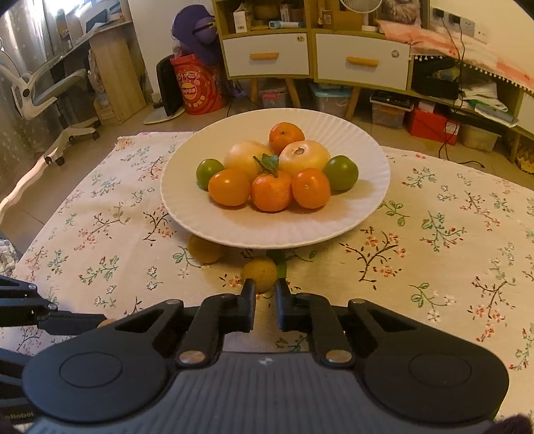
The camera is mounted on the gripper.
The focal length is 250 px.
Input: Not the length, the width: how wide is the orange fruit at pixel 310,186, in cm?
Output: 2.9cm
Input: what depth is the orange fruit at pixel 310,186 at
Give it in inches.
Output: 7.2in
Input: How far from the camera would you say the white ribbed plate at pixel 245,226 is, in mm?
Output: 186mm
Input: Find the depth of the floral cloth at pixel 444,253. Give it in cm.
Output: 16.9cm
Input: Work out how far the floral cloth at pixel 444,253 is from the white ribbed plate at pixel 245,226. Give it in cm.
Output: 16.8cm
